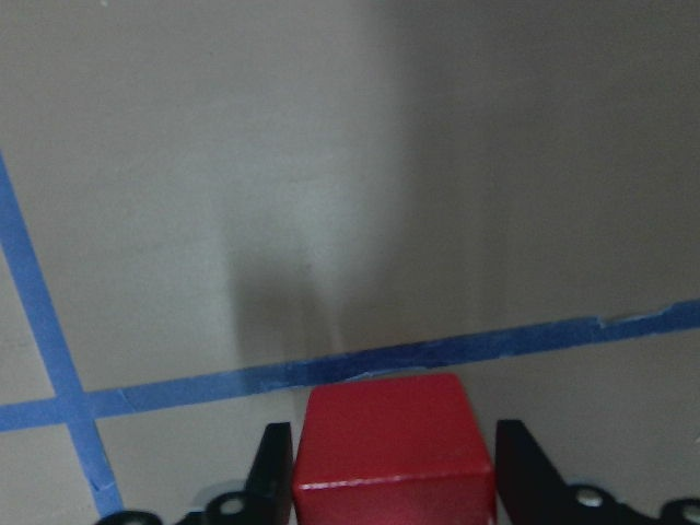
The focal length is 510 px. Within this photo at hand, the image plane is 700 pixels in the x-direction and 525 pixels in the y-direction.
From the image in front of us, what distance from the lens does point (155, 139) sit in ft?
0.490

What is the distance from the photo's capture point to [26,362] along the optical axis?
16.8 centimetres

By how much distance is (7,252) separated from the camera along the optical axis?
15.9 centimetres

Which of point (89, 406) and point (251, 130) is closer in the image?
point (251, 130)

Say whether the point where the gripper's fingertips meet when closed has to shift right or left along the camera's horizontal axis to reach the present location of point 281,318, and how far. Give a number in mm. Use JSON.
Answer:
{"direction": "left", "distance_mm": 35}

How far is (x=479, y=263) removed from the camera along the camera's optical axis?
0.157 m

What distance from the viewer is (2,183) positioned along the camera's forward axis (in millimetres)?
153

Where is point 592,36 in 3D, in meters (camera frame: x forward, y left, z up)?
(0.140, -0.066, 0.063)

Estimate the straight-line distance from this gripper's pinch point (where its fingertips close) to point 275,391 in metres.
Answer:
0.042

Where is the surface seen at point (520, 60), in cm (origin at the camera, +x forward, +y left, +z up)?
(14.2, -4.7, 5.7)

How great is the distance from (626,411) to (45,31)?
21.4 cm

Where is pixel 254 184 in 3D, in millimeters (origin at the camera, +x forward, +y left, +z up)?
(152, 30, 24)

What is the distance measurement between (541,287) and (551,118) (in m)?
0.051

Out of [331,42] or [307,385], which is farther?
[307,385]

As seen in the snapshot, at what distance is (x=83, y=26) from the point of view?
142 millimetres

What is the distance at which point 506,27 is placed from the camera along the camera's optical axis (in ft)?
0.460

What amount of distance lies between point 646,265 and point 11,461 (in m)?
0.223

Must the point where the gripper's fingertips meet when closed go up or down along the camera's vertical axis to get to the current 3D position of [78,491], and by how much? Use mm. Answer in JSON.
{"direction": "down", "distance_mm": 24}

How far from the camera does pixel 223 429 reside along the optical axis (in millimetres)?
173

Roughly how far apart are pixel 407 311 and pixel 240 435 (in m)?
0.072

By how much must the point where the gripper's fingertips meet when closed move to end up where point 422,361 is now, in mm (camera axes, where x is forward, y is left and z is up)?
(6, -10, 26)

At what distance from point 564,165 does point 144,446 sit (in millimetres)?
165

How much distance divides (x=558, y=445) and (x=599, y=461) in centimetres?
1.6

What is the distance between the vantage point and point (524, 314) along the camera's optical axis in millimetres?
161

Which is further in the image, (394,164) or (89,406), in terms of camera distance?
(89,406)
